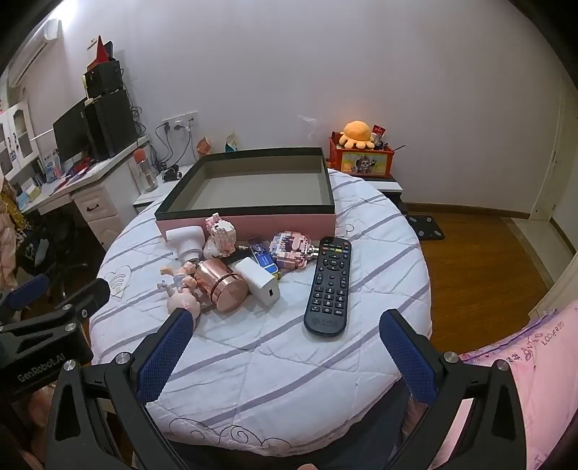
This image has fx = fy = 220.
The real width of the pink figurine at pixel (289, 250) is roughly 5.5 cm.
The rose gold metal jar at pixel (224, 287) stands 3.6 cm high.
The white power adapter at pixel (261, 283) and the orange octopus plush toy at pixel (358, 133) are 105.1 cm apart.
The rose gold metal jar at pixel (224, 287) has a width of 3.9 cm.
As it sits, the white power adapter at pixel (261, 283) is 3.3 cm tall.
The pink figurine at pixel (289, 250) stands 2.3 cm high.
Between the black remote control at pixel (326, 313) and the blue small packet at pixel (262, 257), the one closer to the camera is the black remote control.
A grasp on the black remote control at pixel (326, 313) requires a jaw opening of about 4.2 cm.
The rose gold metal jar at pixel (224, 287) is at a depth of 23.1 cm.
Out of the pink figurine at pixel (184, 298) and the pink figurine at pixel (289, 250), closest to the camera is the pink figurine at pixel (184, 298).
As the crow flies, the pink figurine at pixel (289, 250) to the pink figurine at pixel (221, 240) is 8.9 cm.
